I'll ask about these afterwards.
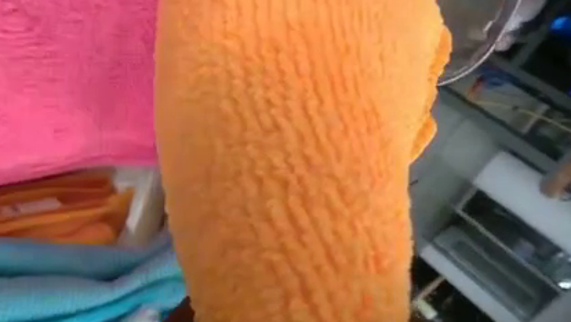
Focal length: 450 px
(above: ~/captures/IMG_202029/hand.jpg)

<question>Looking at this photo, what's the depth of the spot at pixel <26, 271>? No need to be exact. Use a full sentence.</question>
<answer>Measured from the camera, the spot at pixel <26, 271> is 6 inches away.</answer>
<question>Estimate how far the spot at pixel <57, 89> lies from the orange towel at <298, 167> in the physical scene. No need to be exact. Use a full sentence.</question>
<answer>Between the orange towel at <298, 167> and the spot at pixel <57, 89>, the distance is 4 inches.</answer>
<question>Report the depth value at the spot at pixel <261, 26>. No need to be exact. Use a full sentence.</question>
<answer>The z-distance from the camera to the spot at pixel <261, 26> is 3 inches.</answer>
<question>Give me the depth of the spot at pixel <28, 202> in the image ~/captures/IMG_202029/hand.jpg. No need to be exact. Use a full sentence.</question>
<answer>From the lens, the spot at pixel <28, 202> in the image ~/captures/IMG_202029/hand.jpg is about 6 inches away.</answer>
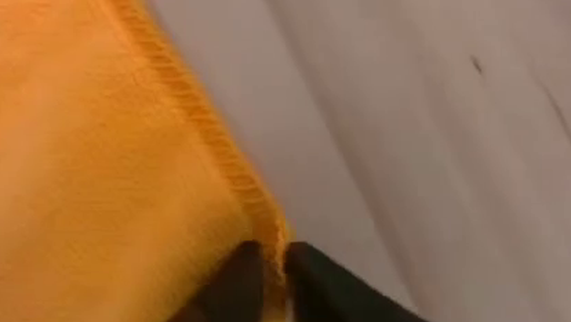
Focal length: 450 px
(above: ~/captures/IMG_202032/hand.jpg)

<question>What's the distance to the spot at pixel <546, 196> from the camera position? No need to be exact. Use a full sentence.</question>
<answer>Seen from the camera, the spot at pixel <546, 196> lies at a depth of 4 inches.</answer>
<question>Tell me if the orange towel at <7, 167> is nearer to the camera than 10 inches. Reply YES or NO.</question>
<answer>YES</answer>
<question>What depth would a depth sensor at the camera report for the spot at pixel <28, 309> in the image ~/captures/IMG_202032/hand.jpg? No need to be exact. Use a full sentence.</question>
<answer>The spot at pixel <28, 309> in the image ~/captures/IMG_202032/hand.jpg is at a depth of 4 inches.</answer>
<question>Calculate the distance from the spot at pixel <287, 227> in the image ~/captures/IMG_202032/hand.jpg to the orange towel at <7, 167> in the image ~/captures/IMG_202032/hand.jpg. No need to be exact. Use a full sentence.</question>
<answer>Measured point to point, the spot at pixel <287, 227> in the image ~/captures/IMG_202032/hand.jpg and the orange towel at <7, 167> in the image ~/captures/IMG_202032/hand.jpg are 3 inches apart.</answer>
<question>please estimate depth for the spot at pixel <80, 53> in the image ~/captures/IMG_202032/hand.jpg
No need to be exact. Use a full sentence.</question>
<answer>Relative to the camera, the spot at pixel <80, 53> in the image ~/captures/IMG_202032/hand.jpg sits at a depth of 4 inches.</answer>
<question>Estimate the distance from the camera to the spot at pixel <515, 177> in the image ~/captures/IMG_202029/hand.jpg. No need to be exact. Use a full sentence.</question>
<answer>By my estimate, the spot at pixel <515, 177> in the image ~/captures/IMG_202029/hand.jpg is 129 inches from the camera.</answer>
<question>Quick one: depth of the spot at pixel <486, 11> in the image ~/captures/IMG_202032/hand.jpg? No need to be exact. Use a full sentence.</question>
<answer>The estimated depth of the spot at pixel <486, 11> in the image ~/captures/IMG_202032/hand.jpg from the camera is 5 inches.</answer>
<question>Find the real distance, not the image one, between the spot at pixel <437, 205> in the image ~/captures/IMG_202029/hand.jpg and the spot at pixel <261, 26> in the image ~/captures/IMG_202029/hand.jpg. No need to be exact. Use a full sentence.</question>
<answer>distance from the spot at pixel <437, 205> in the image ~/captures/IMG_202029/hand.jpg to the spot at pixel <261, 26> in the image ~/captures/IMG_202029/hand.jpg is roughly 176 inches</answer>
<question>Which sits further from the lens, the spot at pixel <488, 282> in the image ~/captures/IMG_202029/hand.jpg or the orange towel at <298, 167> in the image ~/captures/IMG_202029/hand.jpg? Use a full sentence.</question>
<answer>From the camera's viewpoint, the farther of the orange towel at <298, 167> in the image ~/captures/IMG_202029/hand.jpg and the spot at pixel <488, 282> in the image ~/captures/IMG_202029/hand.jpg is the spot at pixel <488, 282> in the image ~/captures/IMG_202029/hand.jpg.</answer>
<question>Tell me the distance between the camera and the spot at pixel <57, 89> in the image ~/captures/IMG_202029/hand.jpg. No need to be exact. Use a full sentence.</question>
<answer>Seen from the camera, the spot at pixel <57, 89> in the image ~/captures/IMG_202029/hand.jpg lies at a depth of 5 inches.</answer>
